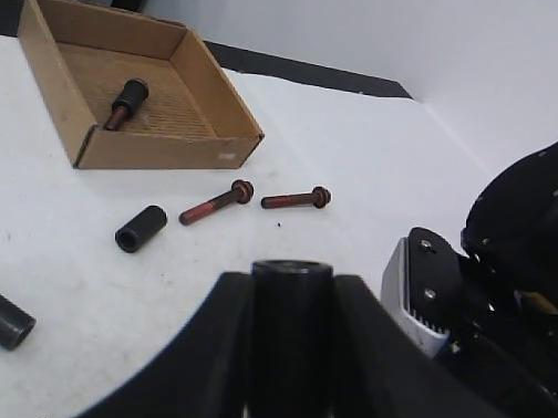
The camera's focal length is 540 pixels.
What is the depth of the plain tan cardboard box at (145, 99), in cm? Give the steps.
Real size: about 17.7 cm
Edge pixels: (33, 74), (258, 124)
Apparent size = sqrt((258 - 33)^2 + (124 - 74)^2) = 230 px
Depth = focal length * real size / apparent size = 540 * 17.7 / 230 = 41.6 cm
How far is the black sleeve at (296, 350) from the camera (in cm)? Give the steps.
Real size: about 1.6 cm
Edge pixels: (251, 349), (330, 352)
Apparent size = sqrt((330 - 251)^2 + (352 - 349)^2) = 79 px
Depth = focal length * real size / apparent size = 540 * 1.6 / 79 = 10.9 cm
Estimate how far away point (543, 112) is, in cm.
76.4
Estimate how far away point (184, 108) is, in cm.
49.7
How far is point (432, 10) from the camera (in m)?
0.88
